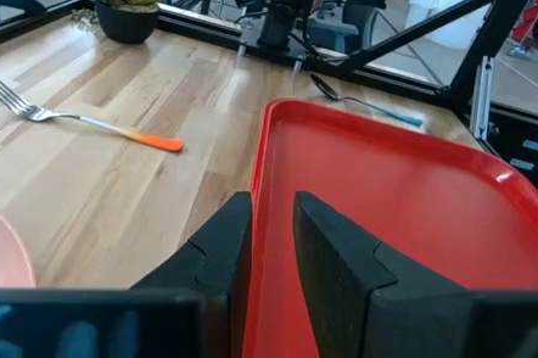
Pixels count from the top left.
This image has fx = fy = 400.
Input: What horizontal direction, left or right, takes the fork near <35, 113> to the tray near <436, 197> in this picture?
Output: Right
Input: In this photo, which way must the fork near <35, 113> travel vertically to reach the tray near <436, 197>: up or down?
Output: Down
